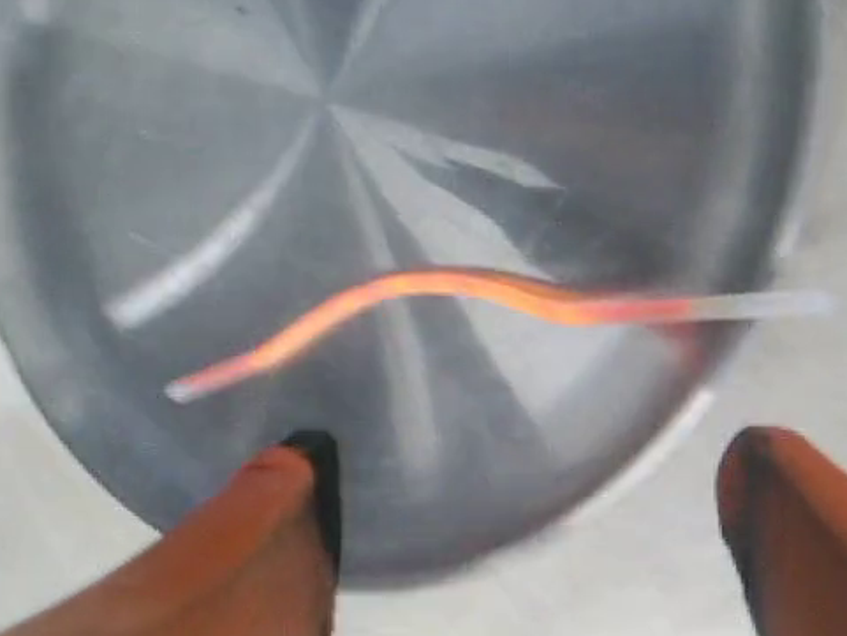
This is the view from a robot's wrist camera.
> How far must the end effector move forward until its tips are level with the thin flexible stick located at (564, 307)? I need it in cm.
Something like 9.2 centimeters.
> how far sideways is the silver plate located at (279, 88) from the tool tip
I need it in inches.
Something like 2.9 inches left.
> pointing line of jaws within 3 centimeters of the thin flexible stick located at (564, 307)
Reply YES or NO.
YES.
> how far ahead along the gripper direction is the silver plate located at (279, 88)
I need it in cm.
Approx. 14.5 centimeters.
